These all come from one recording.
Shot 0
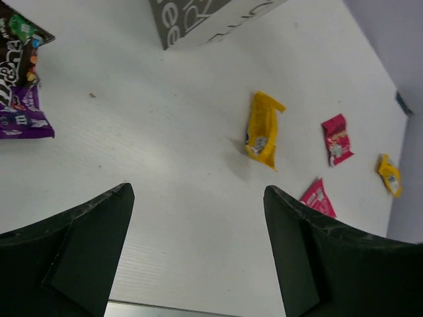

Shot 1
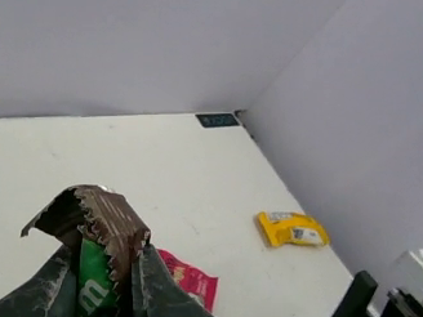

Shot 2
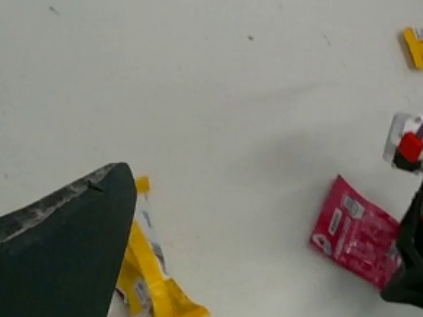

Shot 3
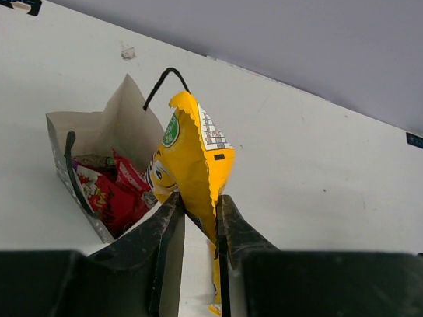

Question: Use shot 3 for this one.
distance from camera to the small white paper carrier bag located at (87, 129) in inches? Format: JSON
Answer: {"value_in": 12.2}

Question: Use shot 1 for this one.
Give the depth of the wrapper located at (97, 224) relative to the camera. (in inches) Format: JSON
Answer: {"value_in": 4.7}

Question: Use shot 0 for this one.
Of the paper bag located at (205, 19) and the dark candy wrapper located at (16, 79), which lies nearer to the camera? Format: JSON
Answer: {"value": "dark candy wrapper"}

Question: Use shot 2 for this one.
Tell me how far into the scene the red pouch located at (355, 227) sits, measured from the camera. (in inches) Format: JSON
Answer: {"value_in": 22.0}

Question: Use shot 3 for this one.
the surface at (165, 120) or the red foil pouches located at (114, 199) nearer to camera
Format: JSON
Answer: {"value": "red foil pouches located at (114, 199)"}

